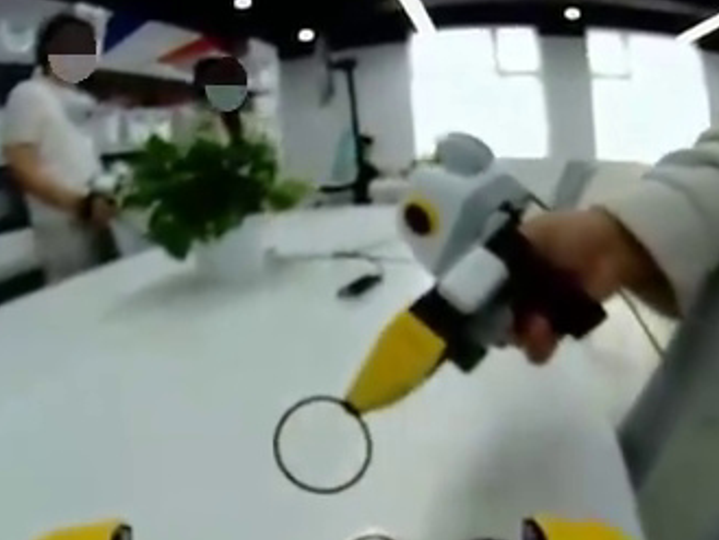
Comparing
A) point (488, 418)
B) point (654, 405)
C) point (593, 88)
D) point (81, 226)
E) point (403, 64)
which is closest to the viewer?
point (654, 405)

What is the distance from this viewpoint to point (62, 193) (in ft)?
4.045

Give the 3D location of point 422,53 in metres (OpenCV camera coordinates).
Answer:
(0.769, -2.524, 4.976)

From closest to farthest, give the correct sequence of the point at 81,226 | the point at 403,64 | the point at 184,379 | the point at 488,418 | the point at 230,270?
the point at 488,418, the point at 184,379, the point at 230,270, the point at 81,226, the point at 403,64

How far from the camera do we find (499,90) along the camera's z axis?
4822mm

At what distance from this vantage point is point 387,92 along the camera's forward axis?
5164mm

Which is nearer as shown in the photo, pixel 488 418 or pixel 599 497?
pixel 599 497

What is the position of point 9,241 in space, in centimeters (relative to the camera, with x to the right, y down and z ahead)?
(-187.4, -20.0, 199.3)

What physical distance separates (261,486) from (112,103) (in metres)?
3.206

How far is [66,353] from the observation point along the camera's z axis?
56.7 centimetres

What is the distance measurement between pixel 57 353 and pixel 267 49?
481.3 cm

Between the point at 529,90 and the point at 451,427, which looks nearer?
the point at 451,427

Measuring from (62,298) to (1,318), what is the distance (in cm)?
15.5

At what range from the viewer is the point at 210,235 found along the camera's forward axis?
0.817 m

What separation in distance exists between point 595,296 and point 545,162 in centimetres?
506.2

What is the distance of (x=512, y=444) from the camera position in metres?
0.328

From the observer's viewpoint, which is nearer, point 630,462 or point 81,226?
point 630,462

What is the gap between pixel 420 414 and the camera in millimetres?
383

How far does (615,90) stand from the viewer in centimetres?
442.1

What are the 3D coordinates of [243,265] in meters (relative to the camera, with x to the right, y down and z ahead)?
(-0.223, -0.010, 0.878)

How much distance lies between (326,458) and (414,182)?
209mm

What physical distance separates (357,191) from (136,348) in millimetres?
1774

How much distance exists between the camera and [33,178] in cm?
118.0
